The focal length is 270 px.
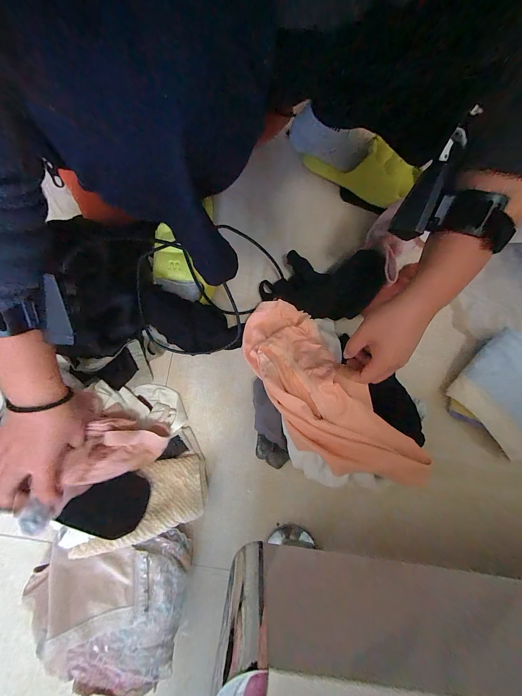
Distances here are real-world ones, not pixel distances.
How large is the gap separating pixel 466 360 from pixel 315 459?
0.310 metres

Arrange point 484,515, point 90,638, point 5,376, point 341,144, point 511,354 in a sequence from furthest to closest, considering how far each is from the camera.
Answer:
point 341,144, point 511,354, point 484,515, point 90,638, point 5,376

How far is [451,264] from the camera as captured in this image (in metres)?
0.269

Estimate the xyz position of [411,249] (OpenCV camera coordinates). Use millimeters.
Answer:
(281, -183, 505)

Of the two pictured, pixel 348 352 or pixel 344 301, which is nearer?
pixel 348 352

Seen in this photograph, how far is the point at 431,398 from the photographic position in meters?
0.475

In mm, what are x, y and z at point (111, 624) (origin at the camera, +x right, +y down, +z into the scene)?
(-175, 322, 317)

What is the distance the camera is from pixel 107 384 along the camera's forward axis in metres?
0.417

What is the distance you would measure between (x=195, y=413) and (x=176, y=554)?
7.44 inches

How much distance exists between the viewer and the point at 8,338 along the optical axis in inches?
10.13

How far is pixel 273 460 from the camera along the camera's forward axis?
1.383ft

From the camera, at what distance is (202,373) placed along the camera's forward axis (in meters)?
0.461

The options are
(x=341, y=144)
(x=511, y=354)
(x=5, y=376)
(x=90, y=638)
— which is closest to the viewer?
(x=5, y=376)

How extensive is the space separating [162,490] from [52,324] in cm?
25.9

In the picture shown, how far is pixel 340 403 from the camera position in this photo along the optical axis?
14.41 inches

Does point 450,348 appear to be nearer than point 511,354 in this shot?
No

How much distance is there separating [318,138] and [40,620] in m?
0.822

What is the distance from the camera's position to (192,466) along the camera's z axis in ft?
1.324

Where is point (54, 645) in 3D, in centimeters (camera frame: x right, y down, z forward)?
(-22.7, 32.7, 29.9)

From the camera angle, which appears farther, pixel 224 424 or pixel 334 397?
pixel 224 424

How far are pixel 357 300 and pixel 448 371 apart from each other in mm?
201

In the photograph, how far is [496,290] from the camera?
0.487m

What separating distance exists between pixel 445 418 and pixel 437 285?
0.945ft
